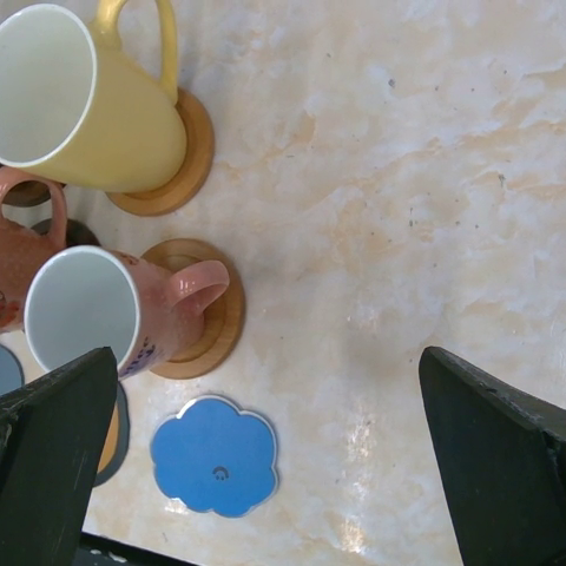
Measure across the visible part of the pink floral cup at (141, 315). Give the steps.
Physical size ~ 9.4 cm
Edges: (27, 303), (203, 322)
Size in the image = sqrt((203 - 27)**2 + (322 - 303)**2) = 177 px
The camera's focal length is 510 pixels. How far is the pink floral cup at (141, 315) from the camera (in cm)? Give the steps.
Depth = focal length * physical size / size in the image = 510 * 9.4 / 177 = 27.1 cm
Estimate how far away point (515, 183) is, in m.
0.270
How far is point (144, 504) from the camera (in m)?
0.336
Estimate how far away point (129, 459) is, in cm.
34.1
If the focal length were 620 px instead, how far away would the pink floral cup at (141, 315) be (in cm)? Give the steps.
Depth = focal length * physical size / size in the image = 620 * 9.4 / 177 = 32.9 cm
